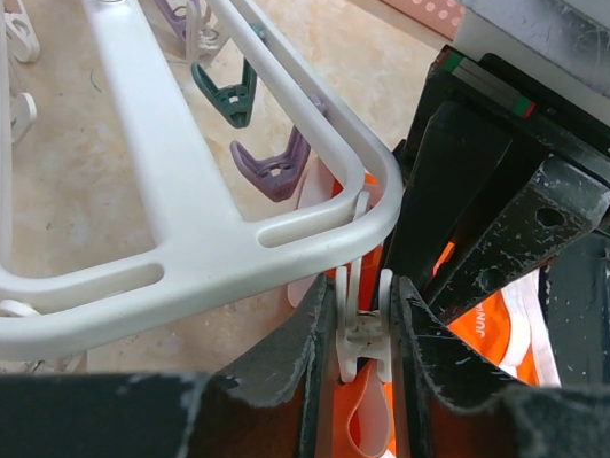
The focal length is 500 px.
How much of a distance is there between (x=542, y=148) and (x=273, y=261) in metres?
0.08

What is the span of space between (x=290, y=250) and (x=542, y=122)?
78 millimetres

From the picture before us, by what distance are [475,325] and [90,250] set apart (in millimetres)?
247

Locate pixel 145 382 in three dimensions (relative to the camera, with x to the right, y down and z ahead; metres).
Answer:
(-0.011, 0.010, 0.035)

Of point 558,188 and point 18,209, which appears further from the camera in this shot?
point 18,209

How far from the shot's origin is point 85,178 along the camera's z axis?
0.31m

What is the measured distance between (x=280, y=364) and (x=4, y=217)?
4.10 inches

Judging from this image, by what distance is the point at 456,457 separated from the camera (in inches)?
2.26

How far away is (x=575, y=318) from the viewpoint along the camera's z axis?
379 millimetres

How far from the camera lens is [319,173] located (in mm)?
186

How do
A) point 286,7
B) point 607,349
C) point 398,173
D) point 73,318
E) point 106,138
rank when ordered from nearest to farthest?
point 73,318
point 398,173
point 106,138
point 607,349
point 286,7

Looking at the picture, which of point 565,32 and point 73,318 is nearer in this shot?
point 565,32

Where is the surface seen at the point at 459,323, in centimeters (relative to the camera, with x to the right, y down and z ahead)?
(10.5, 6.4, 32.7)

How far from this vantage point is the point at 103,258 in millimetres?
291

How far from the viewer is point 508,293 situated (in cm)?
35.8

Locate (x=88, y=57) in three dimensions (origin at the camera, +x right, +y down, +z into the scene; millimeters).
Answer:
(-144, -115, 349)

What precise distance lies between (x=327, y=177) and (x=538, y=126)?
0.08 metres

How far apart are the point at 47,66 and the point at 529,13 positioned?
33.1 cm

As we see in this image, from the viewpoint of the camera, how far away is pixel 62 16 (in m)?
0.36

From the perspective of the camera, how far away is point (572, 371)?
1.164ft

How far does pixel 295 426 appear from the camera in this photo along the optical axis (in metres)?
0.07

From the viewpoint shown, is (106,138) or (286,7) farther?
(286,7)

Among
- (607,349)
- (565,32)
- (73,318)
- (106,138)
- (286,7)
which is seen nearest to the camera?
(565,32)
